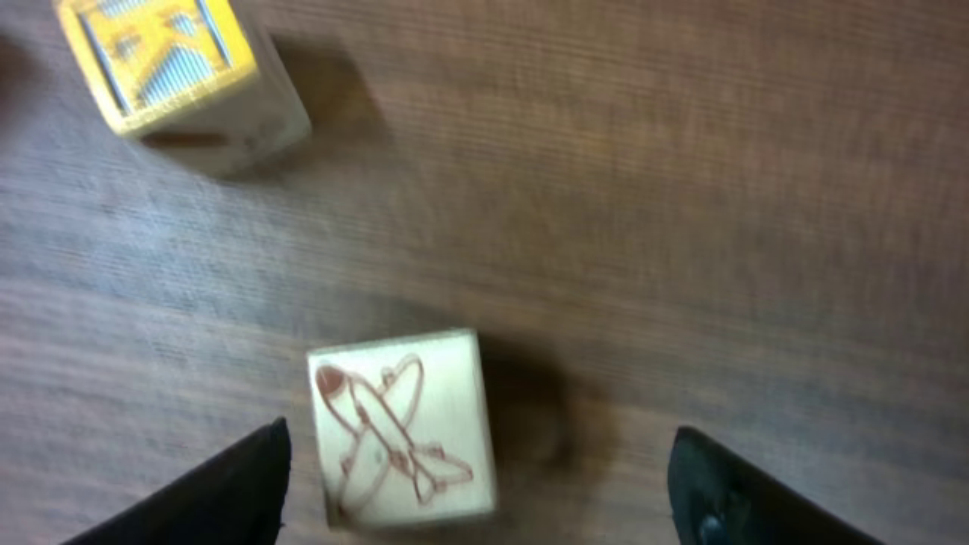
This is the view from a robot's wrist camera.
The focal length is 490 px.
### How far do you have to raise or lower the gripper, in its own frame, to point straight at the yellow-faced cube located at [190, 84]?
Move 6.5 cm up.

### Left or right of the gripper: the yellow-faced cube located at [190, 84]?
Should be left.

